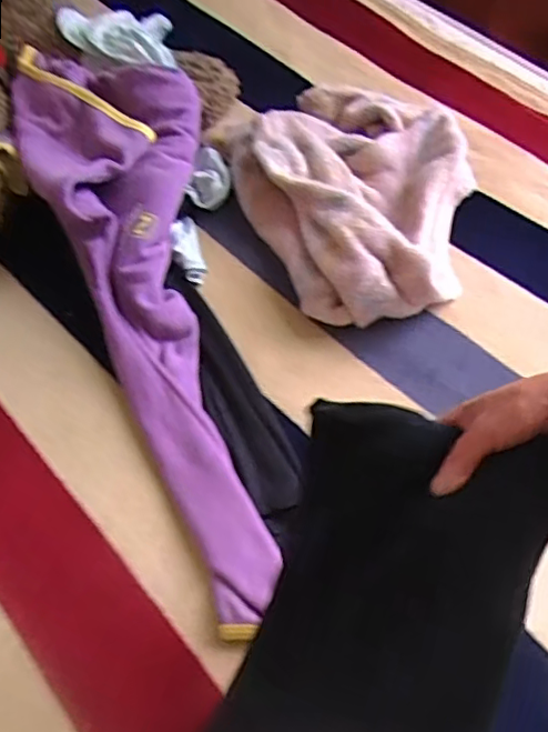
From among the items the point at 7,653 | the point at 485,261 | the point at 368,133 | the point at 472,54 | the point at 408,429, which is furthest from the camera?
the point at 472,54

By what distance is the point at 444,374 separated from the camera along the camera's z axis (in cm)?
77.5

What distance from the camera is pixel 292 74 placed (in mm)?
1120

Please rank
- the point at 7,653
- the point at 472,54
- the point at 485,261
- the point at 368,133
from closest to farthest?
the point at 7,653 < the point at 485,261 < the point at 368,133 < the point at 472,54

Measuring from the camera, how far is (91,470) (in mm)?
716

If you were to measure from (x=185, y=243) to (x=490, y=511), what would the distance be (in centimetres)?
52.2

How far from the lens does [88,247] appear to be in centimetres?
83.6

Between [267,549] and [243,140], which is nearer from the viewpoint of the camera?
[267,549]

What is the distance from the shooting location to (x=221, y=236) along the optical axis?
2.986 ft

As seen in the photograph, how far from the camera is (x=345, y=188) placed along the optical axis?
856 mm

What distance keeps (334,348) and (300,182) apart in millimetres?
234

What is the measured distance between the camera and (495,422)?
1.531 ft

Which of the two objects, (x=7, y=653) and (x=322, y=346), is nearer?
(x=7, y=653)

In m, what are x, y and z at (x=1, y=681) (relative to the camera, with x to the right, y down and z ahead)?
(-0.248, 0.286, 0.602)

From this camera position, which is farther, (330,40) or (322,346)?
(330,40)

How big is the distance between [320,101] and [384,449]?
64.7cm

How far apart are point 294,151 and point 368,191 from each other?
0.11 m

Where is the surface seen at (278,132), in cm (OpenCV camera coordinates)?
(0.7, -32.1, 93.4)

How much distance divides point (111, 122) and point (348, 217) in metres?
0.34

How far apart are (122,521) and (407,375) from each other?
0.35m

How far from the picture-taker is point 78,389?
77.1 centimetres

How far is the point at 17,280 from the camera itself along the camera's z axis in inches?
34.63

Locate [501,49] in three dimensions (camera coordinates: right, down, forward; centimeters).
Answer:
(38.5, -53.3, 114.2)
